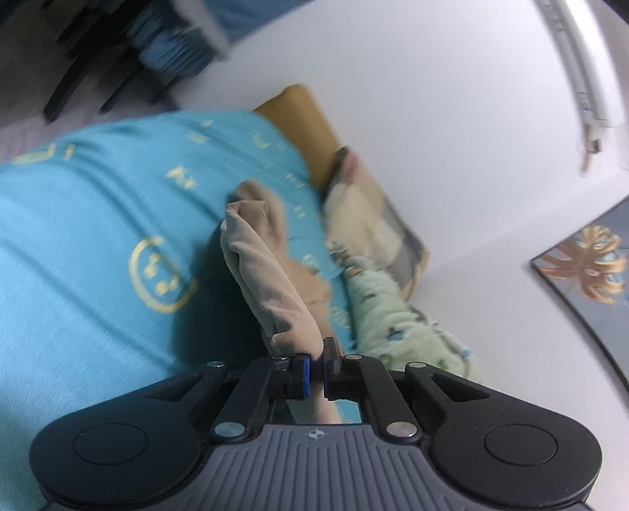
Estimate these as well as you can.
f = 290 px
The vector from the surface at (165, 329) to the surface at (138, 188) has a length of 156 mm.
The vector from the surface at (473, 164) to the surface at (469, 156) has a length of 46 mm.
The vector from the surface at (346, 250) to the surface at (433, 286) has a length of 666 mm.
From where the picture was taken, the surface at (138, 188) is about 262 mm away.
As far as I can tell, the surface at (508, 333) is 962 mm from the camera.
The surface at (469, 156) appears at a camera distance of 1172 mm.
The z-distance from the camera to the surface at (433, 286) is 1426 mm.
